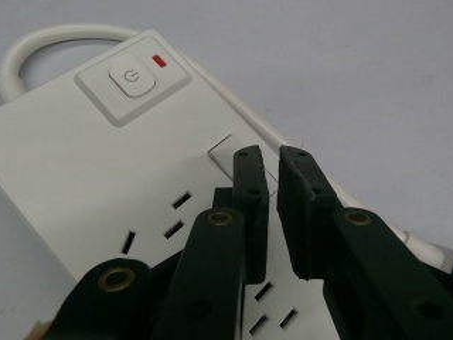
What is the distance between the white power strip at (104,152) and the power button at (130,75), measured point to point in centimeters?
3.4 centimetres
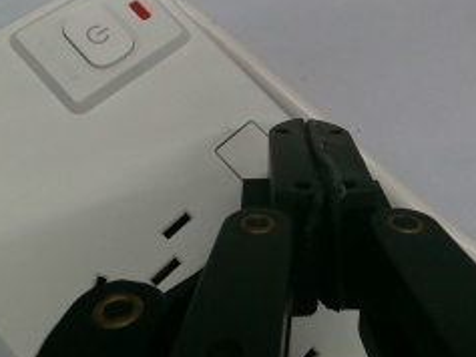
What is the distance between the power button at (99,39) and the power strip at (57,155), measured point to point in centimeters?
3.3 centimetres
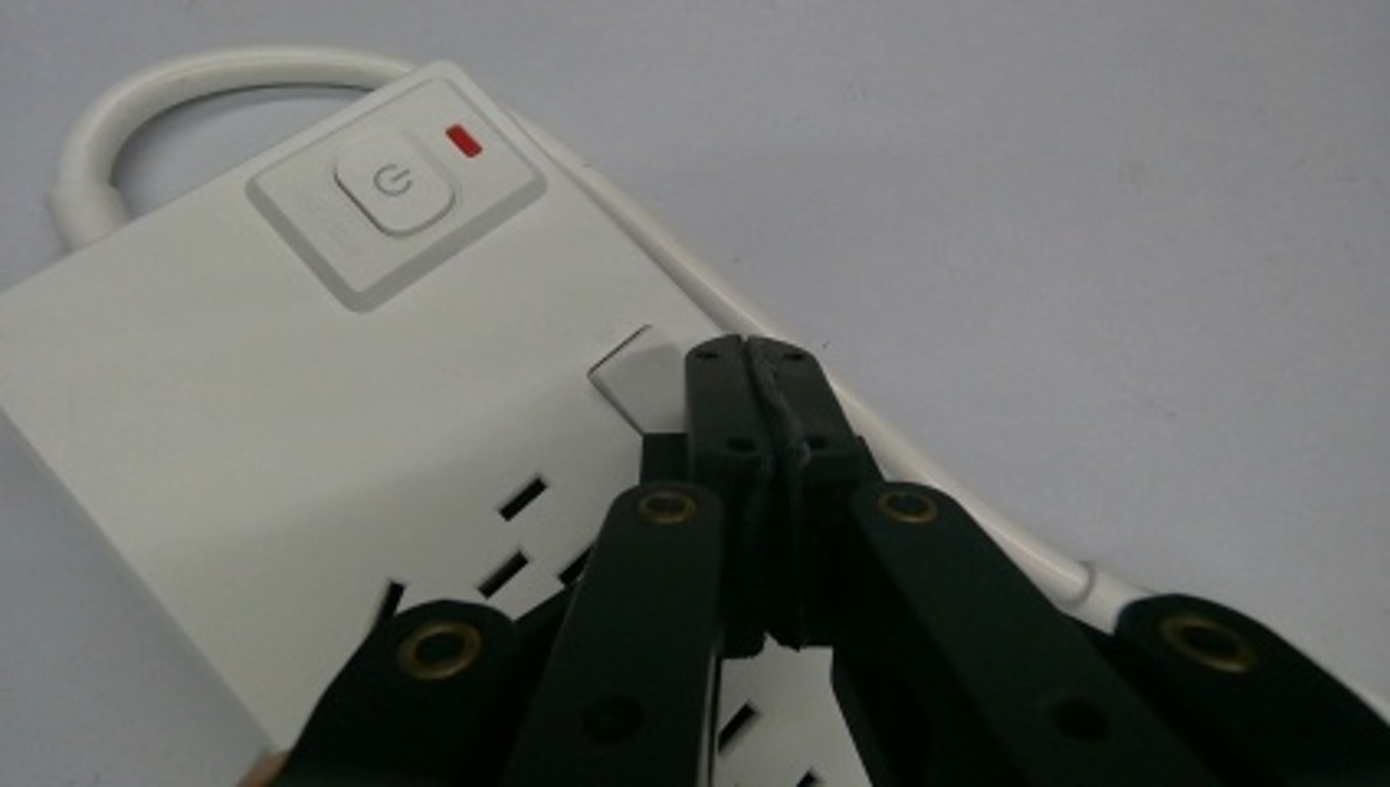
What is the distance between the power strip at (339,375) and the power button at (388,175), measured point to point in centimeters?
3.4 centimetres
